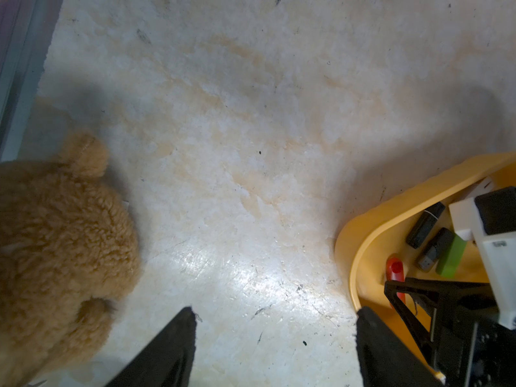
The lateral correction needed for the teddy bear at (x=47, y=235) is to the left.
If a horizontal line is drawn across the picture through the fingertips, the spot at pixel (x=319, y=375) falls below it.
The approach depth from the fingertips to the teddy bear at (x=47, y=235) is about 0.049 m.
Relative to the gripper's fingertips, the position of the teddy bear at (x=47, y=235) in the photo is higher.
